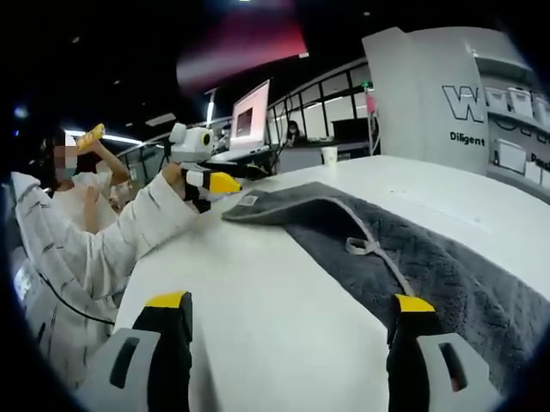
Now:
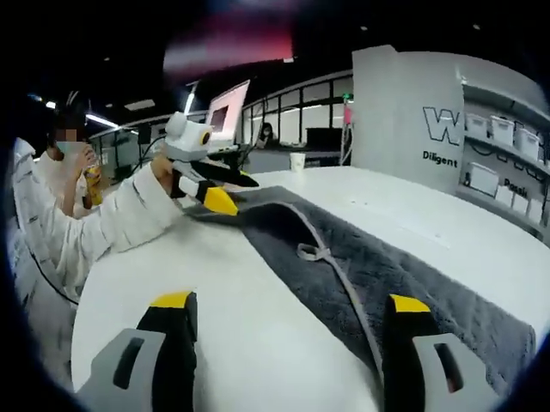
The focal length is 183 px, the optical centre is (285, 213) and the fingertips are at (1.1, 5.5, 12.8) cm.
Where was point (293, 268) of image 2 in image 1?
[343, 263]
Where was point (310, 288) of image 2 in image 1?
[363, 284]
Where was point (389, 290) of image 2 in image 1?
[442, 280]
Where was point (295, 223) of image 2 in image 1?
[342, 218]
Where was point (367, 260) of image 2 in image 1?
[417, 250]
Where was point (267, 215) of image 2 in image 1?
[313, 213]
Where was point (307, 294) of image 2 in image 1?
[360, 290]
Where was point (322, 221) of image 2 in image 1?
[369, 214]
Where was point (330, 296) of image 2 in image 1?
[384, 290]
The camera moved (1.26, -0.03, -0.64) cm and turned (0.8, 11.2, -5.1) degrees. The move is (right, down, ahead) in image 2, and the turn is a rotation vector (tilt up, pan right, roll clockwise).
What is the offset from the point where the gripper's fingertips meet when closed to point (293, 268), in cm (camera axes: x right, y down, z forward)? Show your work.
Match in image 1: (343, 263)
Lens distortion: small
Without the rotation = (343, 263) rotated by (-0.8, -11.2, 5.1) degrees = (301, 267)
Parallax in x = 301 - 293 = 8 px, too small to triangulate
Depth ≈ 20.9 cm
Right of the camera = (x - centre x) × depth / focal length = (293 - 285) × 20.9 / 183 = 0.9 cm
Down from the camera = (y - centre y) × depth / focal length = (268 - 213) × 20.9 / 183 = 6.3 cm
From the fingertips = (right, down, depth) - fingertips = (0.9, 6.3, 20.9) - (1.1, 5.5, 12.8) = (-0.2, 0.8, 8.1) cm
Is that point where the fingertips would close? no
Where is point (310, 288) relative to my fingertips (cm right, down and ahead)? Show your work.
Match in image 1: (363, 284)
Lens distortion: too large to triangulate
Depth ≈ 17.8 cm
Right of the camera ≈ 2.6 cm
Down from the camera ≈ 7.8 cm
From the fingertips = (right, down, depth) - fingertips = (2.6, 7.8, 17.8) - (1.1, 5.5, 12.8) = (1.5, 2.3, 5.0) cm
Is that point where the fingertips would close? no
